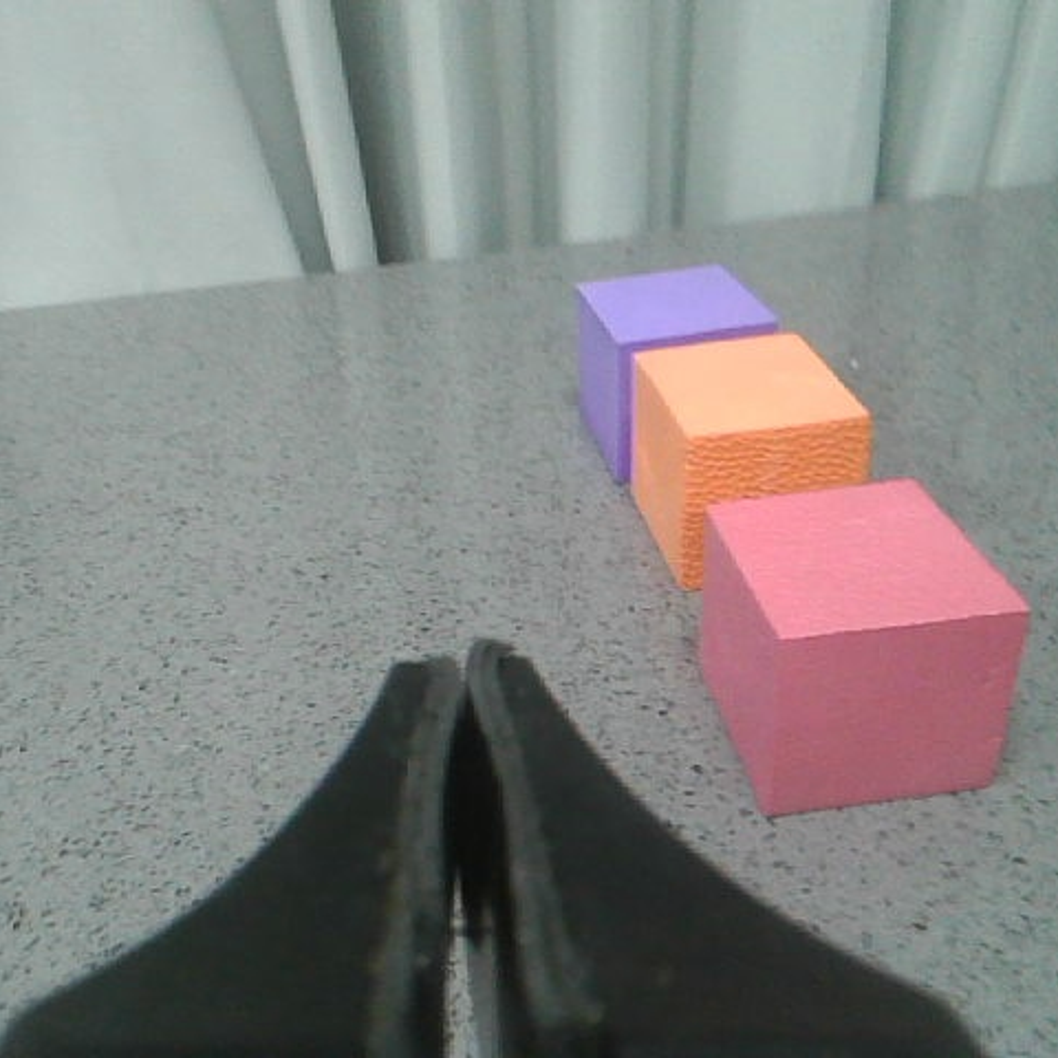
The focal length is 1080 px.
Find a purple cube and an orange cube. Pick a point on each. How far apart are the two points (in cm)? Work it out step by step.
Purple cube: pixel (629, 314), depth ≈ 41.4 cm
Orange cube: pixel (743, 417), depth ≈ 33.6 cm
Gap in the image plane ≈ 5.0 cm
Depth gap = 41.4 - 33.6 = 7.8 cm
Distance = √(gap in the image plane² + depth gap²) = √(5.0² + 7.8²) = 9.3 cm
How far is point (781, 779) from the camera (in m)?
0.27
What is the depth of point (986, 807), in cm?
27.6
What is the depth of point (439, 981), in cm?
7.6
